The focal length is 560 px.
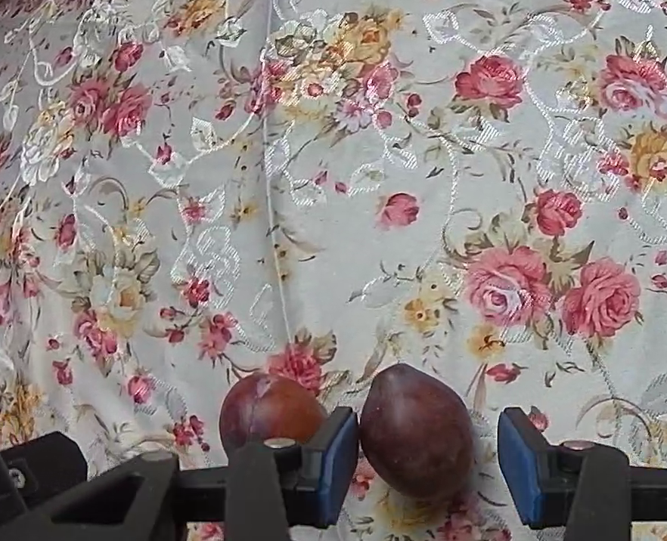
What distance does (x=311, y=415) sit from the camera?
0.565 feet

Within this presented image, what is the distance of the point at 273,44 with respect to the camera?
22.8 centimetres

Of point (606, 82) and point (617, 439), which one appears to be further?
point (606, 82)

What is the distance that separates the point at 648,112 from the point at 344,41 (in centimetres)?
12.4

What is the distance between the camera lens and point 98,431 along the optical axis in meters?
0.222

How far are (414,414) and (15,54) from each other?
0.323 m

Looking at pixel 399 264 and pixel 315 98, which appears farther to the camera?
pixel 315 98

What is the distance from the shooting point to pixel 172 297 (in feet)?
0.725

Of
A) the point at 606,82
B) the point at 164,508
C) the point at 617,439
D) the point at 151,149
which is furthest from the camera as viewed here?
the point at 151,149

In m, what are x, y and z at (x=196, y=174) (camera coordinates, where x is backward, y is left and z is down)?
(-0.229, 0.058, -0.039)

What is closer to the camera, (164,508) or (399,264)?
(164,508)

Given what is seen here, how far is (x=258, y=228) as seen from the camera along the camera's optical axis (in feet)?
0.704

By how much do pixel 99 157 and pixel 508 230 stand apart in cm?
18.8

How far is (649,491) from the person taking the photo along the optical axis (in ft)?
0.253

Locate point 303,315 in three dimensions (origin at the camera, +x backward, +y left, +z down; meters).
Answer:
(-0.202, 0.011, 0.016)

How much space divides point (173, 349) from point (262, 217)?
0.063 m

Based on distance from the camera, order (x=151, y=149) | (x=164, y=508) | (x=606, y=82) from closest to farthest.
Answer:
(x=164, y=508) → (x=606, y=82) → (x=151, y=149)

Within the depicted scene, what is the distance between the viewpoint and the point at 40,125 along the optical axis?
0.892 feet

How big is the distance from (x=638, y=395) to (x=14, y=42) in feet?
1.272

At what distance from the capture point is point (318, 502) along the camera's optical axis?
0.093m

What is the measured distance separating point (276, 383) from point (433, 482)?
0.059m

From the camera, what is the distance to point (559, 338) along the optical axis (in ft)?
0.569

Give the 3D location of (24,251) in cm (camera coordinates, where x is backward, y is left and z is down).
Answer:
(-24.8, 15.3, -1.0)
